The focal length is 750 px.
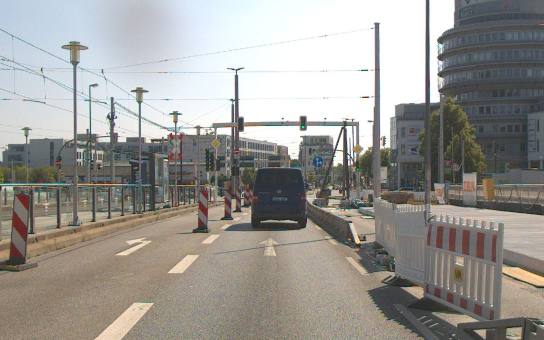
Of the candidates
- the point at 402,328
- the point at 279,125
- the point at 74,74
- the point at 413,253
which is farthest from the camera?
the point at 279,125

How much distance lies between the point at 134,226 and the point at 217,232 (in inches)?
148

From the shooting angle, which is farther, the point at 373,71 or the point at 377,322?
the point at 373,71

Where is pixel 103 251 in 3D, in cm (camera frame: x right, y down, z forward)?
(-357, 165, 1597)

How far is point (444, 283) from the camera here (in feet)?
28.6

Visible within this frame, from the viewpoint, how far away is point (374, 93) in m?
41.3

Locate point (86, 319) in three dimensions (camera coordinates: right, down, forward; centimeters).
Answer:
(-202, 155, 819)

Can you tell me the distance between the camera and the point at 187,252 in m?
15.9

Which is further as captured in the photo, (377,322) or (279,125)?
(279,125)

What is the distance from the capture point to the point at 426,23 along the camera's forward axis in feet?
86.7

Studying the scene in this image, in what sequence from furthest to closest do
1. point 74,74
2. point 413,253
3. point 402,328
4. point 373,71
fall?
point 373,71, point 74,74, point 413,253, point 402,328

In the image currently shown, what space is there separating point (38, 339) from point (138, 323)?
1.11m

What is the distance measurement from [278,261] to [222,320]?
19.7 ft

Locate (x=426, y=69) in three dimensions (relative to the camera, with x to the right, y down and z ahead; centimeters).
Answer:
(546, -338, 2653)

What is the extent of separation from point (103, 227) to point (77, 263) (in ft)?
25.9

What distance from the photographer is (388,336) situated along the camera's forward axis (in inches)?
292

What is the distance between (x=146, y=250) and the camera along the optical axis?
16264mm

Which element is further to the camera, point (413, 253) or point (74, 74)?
point (74, 74)

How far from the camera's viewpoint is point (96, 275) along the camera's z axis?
11.9 m

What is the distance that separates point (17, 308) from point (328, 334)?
3.84 m

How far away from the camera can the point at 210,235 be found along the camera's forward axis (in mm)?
20896

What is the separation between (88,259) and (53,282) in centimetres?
322

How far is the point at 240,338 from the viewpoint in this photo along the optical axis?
7.17m
